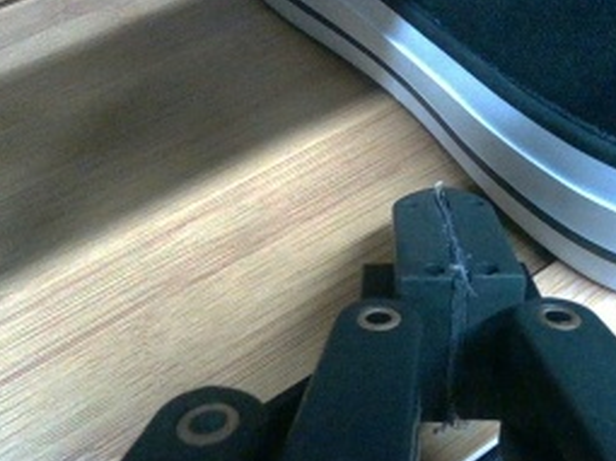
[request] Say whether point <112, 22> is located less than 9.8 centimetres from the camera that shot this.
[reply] Nope
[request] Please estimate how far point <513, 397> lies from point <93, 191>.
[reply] They're about 11.5 centimetres apart.
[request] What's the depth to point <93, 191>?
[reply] Estimated at 14.4 centimetres.
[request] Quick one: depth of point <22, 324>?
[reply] Close to 12.6 centimetres.
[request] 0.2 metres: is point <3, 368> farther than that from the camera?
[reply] Nope
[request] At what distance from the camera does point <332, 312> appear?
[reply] Point <332, 312> sits about 11.1 centimetres away.
